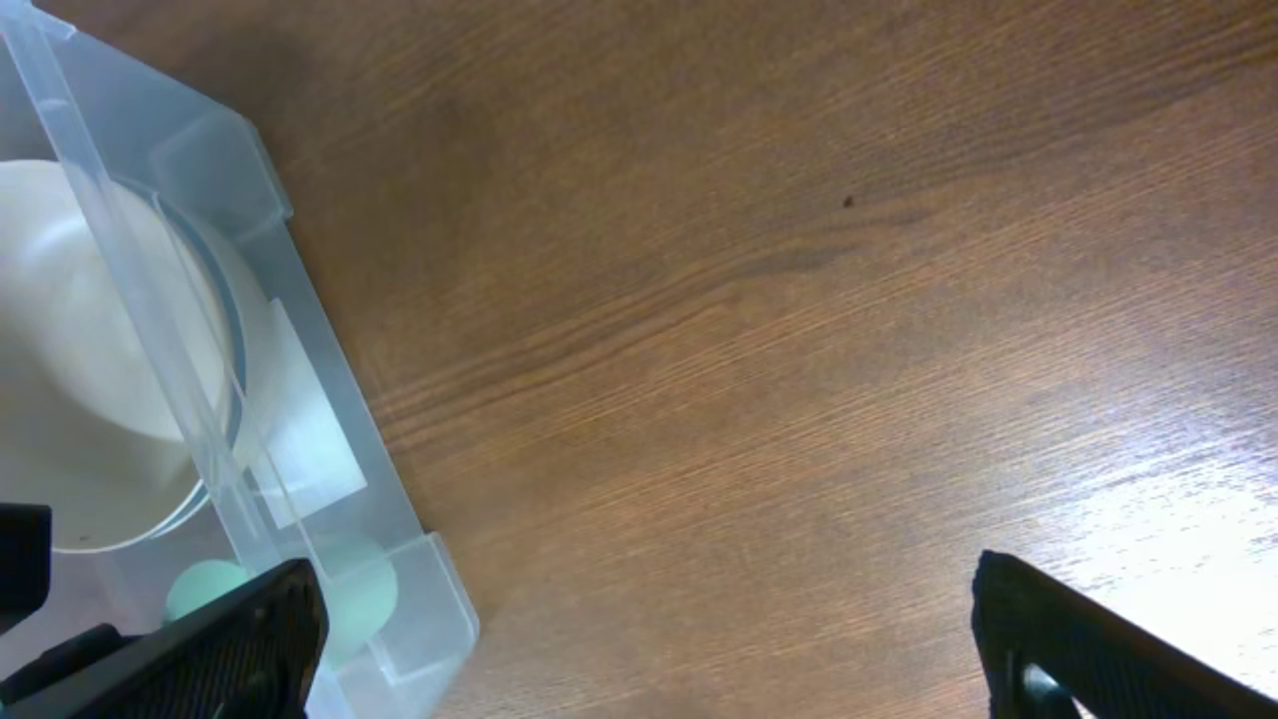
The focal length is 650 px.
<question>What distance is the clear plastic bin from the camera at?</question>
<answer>38.4cm</answer>
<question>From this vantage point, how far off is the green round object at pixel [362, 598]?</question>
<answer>38.3cm</answer>
